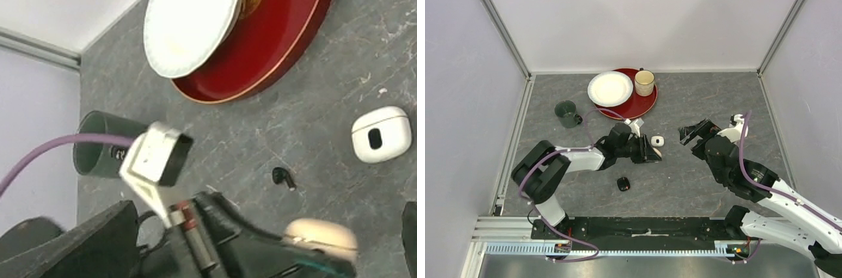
the white case located at [382, 134] forward distance from tips along the gripper's axis: 7.4 in
the white case located at [382, 134] L-R distance from jaws: right by 3.7 in
